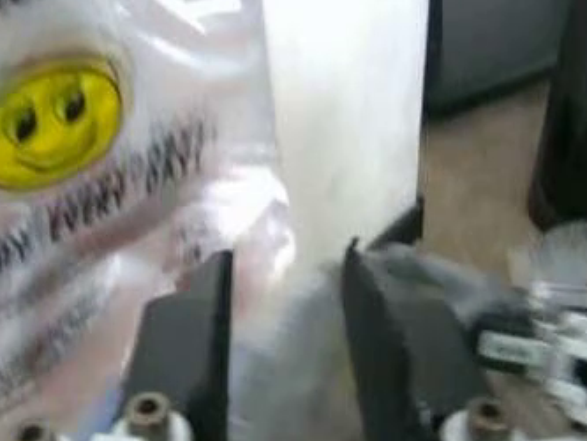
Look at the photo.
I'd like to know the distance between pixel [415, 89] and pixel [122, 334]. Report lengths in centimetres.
That's roughly 48.8 cm.
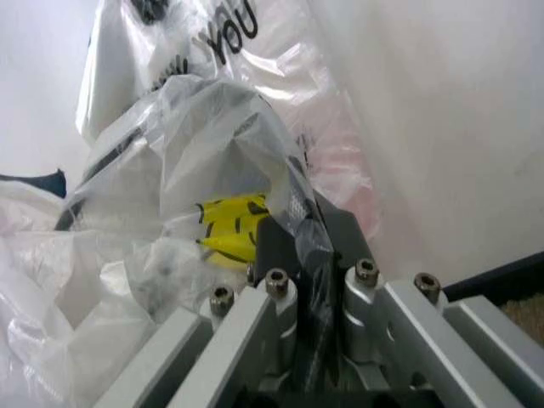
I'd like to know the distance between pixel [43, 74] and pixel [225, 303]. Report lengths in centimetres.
That's roughly 54.6 cm.
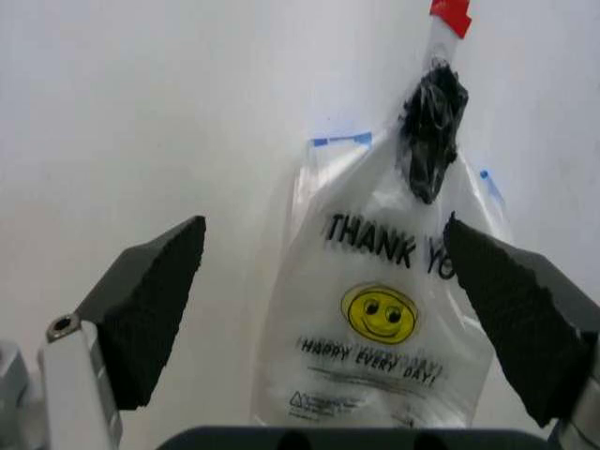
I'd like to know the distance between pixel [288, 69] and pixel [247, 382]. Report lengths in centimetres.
That's roughly 35.7 cm.
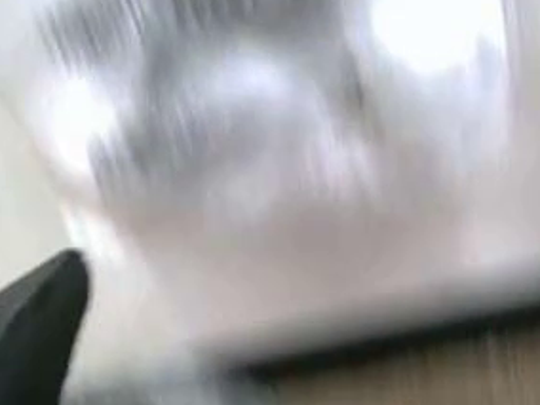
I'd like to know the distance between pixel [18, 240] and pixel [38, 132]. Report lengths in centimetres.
That's roughly 15.1 cm.
